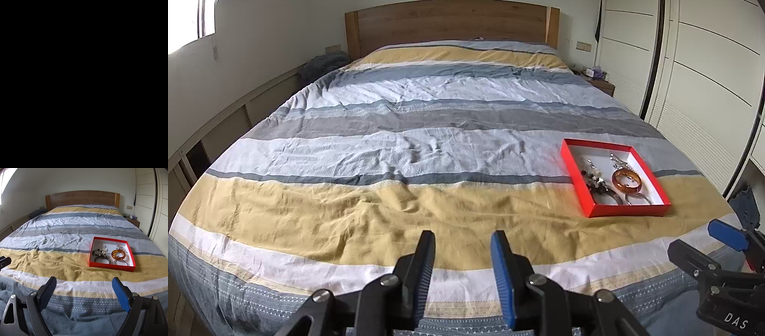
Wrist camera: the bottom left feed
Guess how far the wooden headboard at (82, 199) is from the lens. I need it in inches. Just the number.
63.1

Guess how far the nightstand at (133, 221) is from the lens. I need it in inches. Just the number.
58.7

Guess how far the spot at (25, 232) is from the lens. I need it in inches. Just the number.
27.8

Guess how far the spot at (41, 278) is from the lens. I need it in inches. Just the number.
10.9

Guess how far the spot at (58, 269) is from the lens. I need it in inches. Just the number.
12.3

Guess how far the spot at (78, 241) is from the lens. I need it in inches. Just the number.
19.5

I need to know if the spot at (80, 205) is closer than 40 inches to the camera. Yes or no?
no

